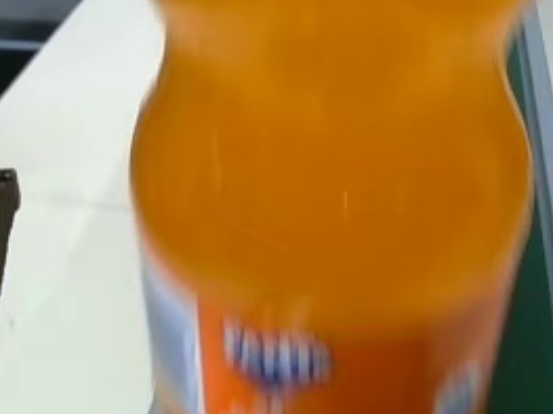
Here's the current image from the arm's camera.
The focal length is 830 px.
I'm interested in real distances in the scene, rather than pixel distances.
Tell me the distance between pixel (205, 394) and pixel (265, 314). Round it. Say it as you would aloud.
three centimetres
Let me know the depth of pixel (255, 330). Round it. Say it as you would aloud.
thirteen centimetres
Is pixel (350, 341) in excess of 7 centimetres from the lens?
yes
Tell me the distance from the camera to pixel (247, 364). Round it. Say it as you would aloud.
thirteen centimetres
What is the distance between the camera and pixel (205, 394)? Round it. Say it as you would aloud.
fourteen centimetres
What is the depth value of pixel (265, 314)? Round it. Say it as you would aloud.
twelve centimetres
